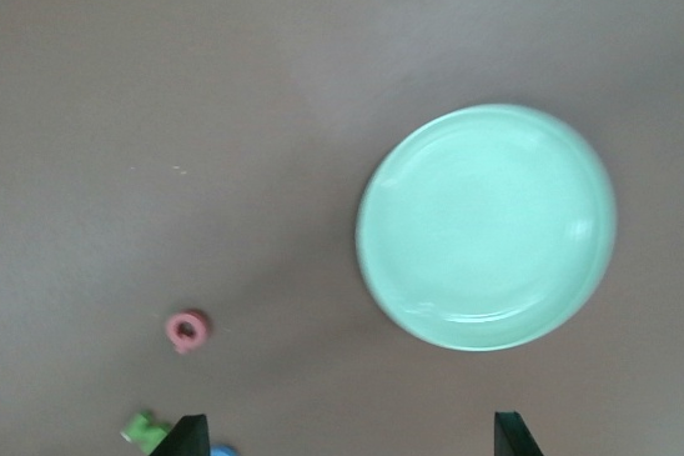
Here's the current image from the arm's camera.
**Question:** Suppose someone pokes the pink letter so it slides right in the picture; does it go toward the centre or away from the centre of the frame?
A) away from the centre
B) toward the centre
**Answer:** B)

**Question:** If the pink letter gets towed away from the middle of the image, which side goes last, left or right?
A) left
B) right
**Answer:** B)

